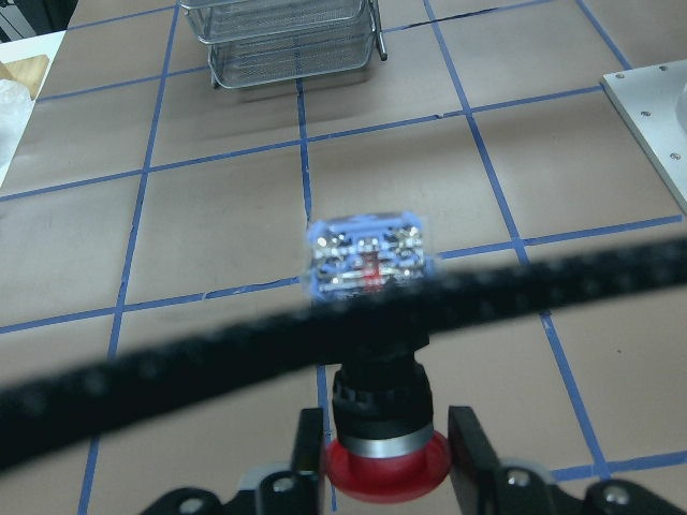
From where the picture was taken, the spot at [614, 35] is about 76cm away.
From where the picture was taken, the spot at [295, 48] is about 84cm away.
From where the picture was taken, the spot at [579, 395] is about 47cm away.
